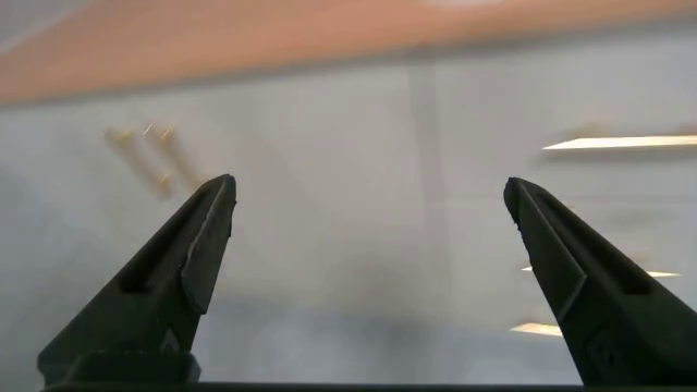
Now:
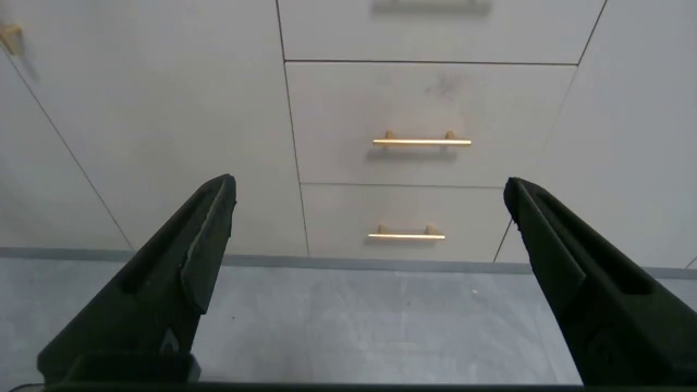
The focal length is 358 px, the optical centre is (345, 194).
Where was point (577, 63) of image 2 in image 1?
out of view
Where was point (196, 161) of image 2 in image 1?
[347, 264]
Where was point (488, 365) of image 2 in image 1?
out of view
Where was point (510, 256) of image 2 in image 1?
out of view
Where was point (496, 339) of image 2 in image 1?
out of view
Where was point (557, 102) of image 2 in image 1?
out of view
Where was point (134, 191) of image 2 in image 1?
[292, 277]
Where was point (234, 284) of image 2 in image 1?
[377, 345]
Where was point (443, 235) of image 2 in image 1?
hidden
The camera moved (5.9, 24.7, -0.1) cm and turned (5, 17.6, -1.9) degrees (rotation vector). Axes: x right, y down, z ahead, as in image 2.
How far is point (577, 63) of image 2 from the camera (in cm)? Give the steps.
Match in image 1: out of view, so can't triangulate
Estimated depth ≈ 49.3 cm
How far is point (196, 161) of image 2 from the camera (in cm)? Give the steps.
Match in image 1: (347, 264)
Lens distortion: small
With the camera's turn undone = (347, 264) rotated by (-5, -17.6, 1.9) degrees = (229, 300)
Disparity in y = 300 - 161 = 139 px
Pixels from centre = 300 - 194 = 106 px
Depth = (focal length · move down - pixels from centre · move ahead) / disparity = (358 · 24.7 - 106 · (-0.1)) / 139 = (8842.6 - (-10.6)) / 139 = 8853.2 / 139 = 63.7 cm
